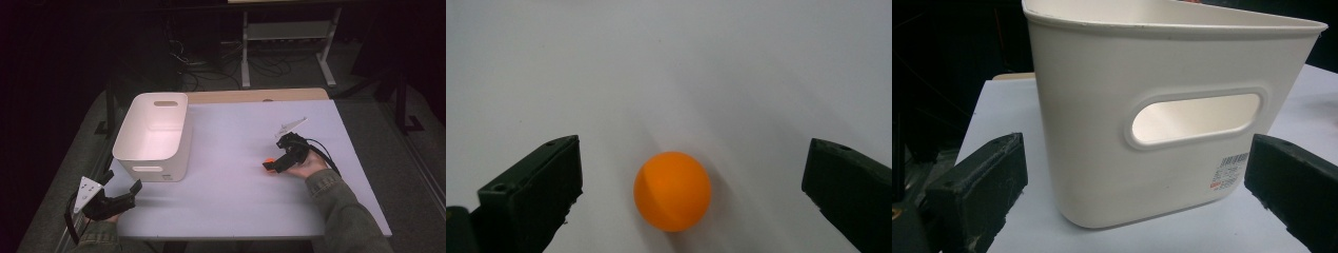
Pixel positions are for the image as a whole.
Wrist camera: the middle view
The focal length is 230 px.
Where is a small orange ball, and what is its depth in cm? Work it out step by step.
Position in the image: (672, 191)
Opposite edges: (672, 152), (672, 231)
Size in the image = 231 - 152 = 79 px
Actual size: about 3.9 cm
Depth = focal length * actual size / size in the image = 230 * 3.9 / 79 = 11.4 cm
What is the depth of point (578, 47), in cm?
19.7
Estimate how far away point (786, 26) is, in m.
0.185
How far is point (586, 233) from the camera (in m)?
0.138
